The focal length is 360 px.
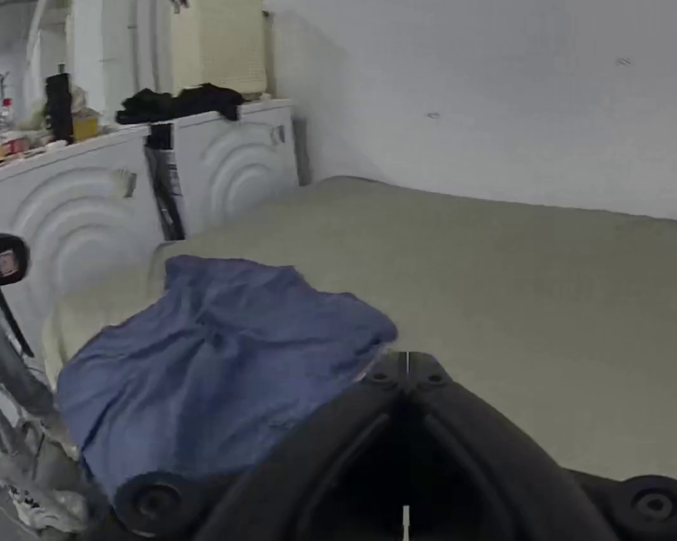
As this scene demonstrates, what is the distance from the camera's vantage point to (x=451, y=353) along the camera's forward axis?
50.7 centimetres

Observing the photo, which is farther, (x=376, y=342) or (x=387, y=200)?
(x=387, y=200)

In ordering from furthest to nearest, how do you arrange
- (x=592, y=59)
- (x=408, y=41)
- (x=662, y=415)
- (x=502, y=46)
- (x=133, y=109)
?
1. (x=133, y=109)
2. (x=408, y=41)
3. (x=502, y=46)
4. (x=592, y=59)
5. (x=662, y=415)

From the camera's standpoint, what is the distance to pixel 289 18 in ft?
4.401

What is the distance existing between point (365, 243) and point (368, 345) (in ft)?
1.225

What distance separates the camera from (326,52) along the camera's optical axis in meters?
1.309

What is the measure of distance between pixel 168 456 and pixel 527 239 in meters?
0.830

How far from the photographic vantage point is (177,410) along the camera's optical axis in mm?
455

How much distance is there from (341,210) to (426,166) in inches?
15.71

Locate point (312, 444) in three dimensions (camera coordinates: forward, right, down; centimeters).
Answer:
(7.4, -0.7, 3.7)

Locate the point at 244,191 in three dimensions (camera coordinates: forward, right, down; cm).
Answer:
(131.0, -35.9, -28.3)

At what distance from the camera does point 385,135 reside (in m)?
1.309

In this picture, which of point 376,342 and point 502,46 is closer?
point 376,342

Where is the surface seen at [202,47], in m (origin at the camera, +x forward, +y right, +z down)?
(1.181, -0.576, -0.827)

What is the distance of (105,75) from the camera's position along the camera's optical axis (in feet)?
4.778

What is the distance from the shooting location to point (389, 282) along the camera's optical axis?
0.702 metres

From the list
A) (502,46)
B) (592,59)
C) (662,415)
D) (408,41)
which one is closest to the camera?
(662,415)

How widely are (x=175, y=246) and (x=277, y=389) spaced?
25.57 inches

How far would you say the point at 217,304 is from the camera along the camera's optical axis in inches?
27.16

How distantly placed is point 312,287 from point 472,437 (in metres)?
0.652

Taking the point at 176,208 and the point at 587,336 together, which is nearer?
the point at 587,336

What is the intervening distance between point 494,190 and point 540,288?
627 mm

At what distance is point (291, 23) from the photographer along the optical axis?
1349 mm
